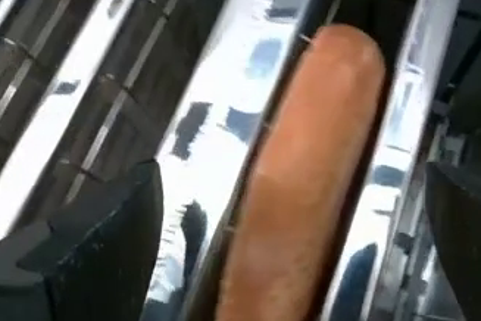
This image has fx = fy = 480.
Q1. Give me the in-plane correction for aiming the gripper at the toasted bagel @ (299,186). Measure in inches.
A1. 0.1 inches right / 0.1 inches down

